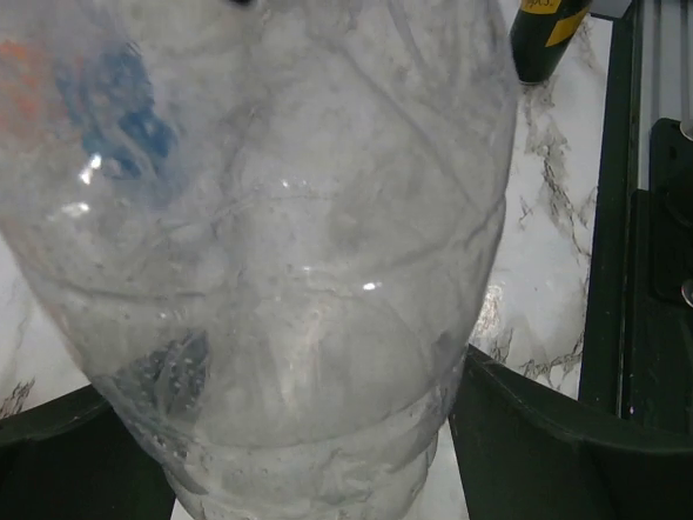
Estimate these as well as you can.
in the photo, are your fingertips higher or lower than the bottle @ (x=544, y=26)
In the photo, the fingertips appear lower than the bottle @ (x=544, y=26).
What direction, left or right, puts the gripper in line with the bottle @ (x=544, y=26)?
The answer is right.
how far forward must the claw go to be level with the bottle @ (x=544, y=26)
Roughly 0.357 meters.
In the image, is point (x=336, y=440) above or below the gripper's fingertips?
In the image, point (x=336, y=440) is below the gripper's fingertips.
